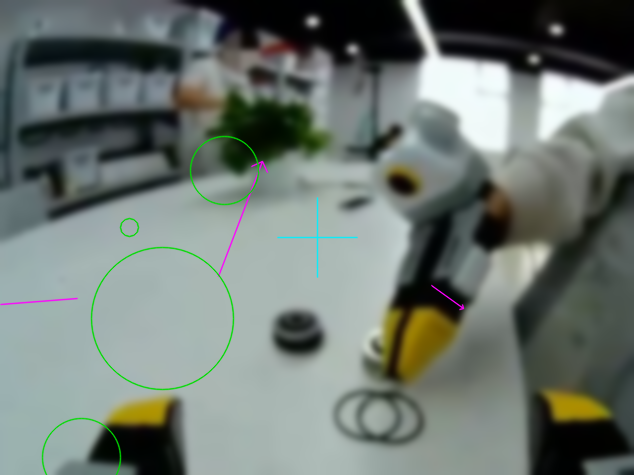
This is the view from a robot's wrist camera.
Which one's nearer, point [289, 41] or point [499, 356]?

point [499, 356]

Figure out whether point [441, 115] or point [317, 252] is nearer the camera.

point [441, 115]

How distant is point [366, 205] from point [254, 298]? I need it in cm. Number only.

48.6

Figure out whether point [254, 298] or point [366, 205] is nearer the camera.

point [254, 298]

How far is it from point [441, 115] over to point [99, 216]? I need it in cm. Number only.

92.3

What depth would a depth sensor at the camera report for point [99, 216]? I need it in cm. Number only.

75.8

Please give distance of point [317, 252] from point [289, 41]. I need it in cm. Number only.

456.1

